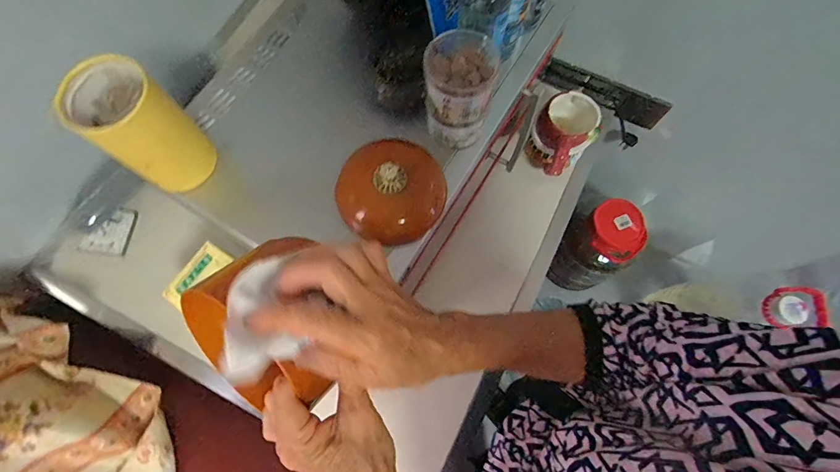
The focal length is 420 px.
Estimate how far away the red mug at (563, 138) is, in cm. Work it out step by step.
Endpoints: (591, 98), (531, 164)
Real size ≈ 16.5 cm
Size in the image = √((591 - 531)² + (164 - 98)²) = 89 px
Distance = focal length × real size / size in the image = 420 × 16.5 / 89 = 77.9 cm
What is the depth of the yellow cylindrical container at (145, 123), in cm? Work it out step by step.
Endpoints: (66, 74), (214, 170)
Real size ≈ 18.5 cm
Size in the image = √((214 - 66)² + (170 - 74)²) = 176 px
Distance = focal length × real size / size in the image = 420 × 18.5 / 176 = 44.1 cm
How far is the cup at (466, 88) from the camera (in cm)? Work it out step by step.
Endpoints: (471, 30), (450, 146)
Real size ≈ 13.3 cm
Size in the image = √((471 - 450)² + (146 - 30)²) = 118 px
Distance = focal length × real size / size in the image = 420 × 13.3 / 118 = 47.3 cm
